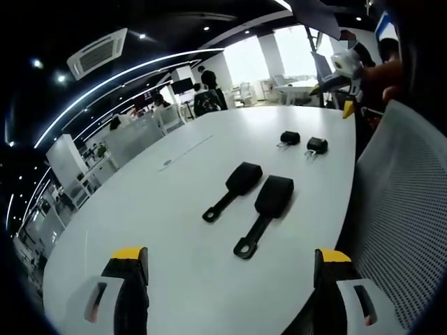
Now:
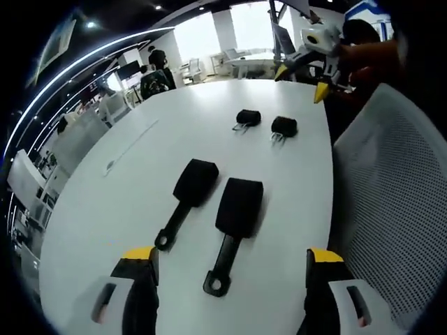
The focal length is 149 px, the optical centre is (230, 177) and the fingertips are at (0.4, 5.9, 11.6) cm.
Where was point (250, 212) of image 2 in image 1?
[282, 199]
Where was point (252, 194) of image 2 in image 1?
[285, 187]
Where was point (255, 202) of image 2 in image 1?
[287, 193]
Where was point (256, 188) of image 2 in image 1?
[289, 183]
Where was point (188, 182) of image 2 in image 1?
[238, 177]
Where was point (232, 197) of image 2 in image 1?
[270, 188]
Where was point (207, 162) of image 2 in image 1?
[254, 165]
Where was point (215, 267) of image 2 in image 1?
[247, 236]
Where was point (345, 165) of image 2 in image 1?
[364, 177]
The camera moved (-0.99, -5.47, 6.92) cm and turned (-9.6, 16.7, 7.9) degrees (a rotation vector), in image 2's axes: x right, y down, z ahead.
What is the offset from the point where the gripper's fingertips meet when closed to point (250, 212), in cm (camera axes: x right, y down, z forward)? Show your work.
Match in image 1: (282, 199)
Lens distortion: small
Without the rotation = (282, 199) rotated by (9.6, -16.7, -7.9) degrees = (237, 169)
Disparity in y = 169 − 212 = -43 px
Pixels from centre = 169 − 177 = -8 px
Depth = (focal length × move down − pixels from centre × move ahead) ÷ disparity = (149 × (-5.47) − (-8) × 6.92) ÷ (-43) = (-815.03 − (-55.36)) ÷ (-43) = -759.67 ÷ (-43) = 17.7 cm
Right of the camera = (x − centre x) × depth ÷ focal length = (250 − 230) × 17.7 ÷ 149 = 2.4 cm
Down from the camera = (y − centre y) × depth ÷ focal length = (212 − 177) × 17.7 ÷ 149 = 4.2 cm
Offset = (right, down, depth) − fingertips = (2.4, 4.2, 17.7) − (0.4, 5.9, 11.6) = (2.0, -1.7, 6.1) cm
Between the fingers? no
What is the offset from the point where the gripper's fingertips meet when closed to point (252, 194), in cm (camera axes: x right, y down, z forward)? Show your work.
Match in image 1: (285, 187)
Lens distortion: small
Without the rotation = (285, 187) rotated by (9.6, -16.7, -7.9) degrees = (239, 158)
Disparity in y = 158 − 194 = -36 px
Pixels from centre = 158 − 177 = -19 px
Depth = (focal length × move down − pixels from centre × move ahead) ÷ disparity = (149 × (-5.47) − (-19) × 6.92) ÷ (-36) = (-815.03 − (-131.48)) ÷ (-36) = -683.55 ÷ (-36) = 19.0 cm
Right of the camera = (x − centre x) × depth ÷ focal length = (252 − 230) × 19.0 ÷ 149 = 2.8 cm
Down from the camera = (y − centre y) × depth ÷ focal length = (194 − 177) × 19.0 ÷ 149 = 2.2 cm
Offset = (right, down, depth) − fingertips = (2.8, 2.2, 19.0) − (0.4, 5.9, 11.6) = (2.4, -3.7, 7.4) cm
Between the fingers? no
